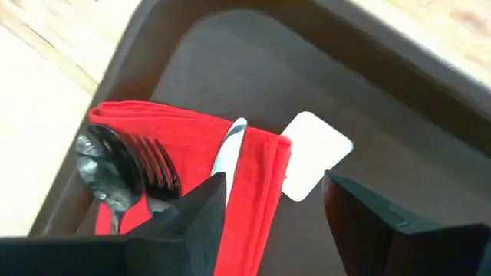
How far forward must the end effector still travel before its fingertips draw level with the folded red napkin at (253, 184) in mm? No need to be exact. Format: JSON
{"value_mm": 34}

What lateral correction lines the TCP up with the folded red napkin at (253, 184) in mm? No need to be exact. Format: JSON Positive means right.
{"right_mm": -9}

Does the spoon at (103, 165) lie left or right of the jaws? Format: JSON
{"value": "left"}

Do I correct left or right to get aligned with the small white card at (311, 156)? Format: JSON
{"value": "right"}

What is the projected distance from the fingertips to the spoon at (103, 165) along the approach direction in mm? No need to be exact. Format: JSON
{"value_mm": 47}

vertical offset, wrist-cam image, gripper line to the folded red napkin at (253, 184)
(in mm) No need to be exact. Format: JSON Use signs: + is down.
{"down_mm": 23}

